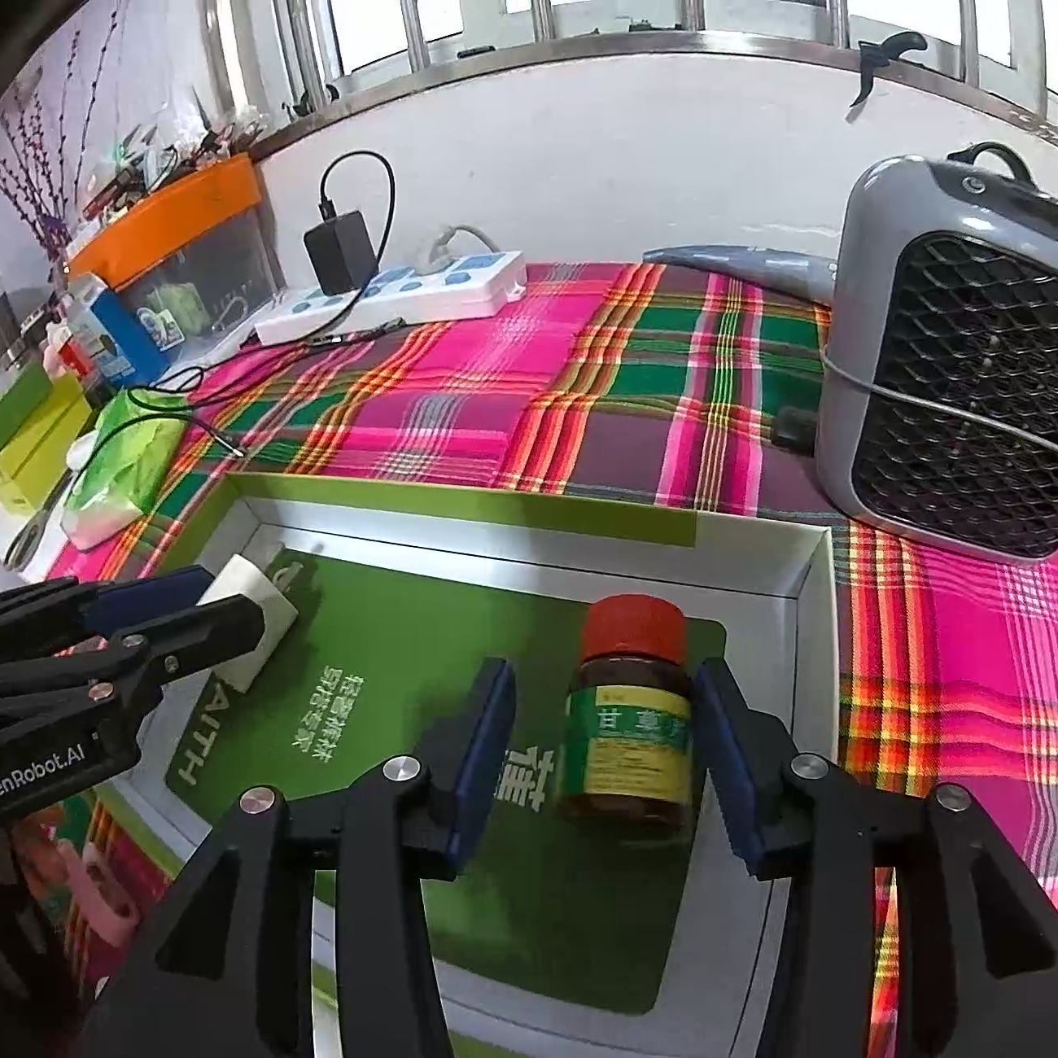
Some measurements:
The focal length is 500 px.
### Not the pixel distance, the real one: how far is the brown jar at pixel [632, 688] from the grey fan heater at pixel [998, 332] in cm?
About 13.4 cm

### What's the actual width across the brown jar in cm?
About 2.9 cm

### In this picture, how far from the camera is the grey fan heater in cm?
About 9.2 cm

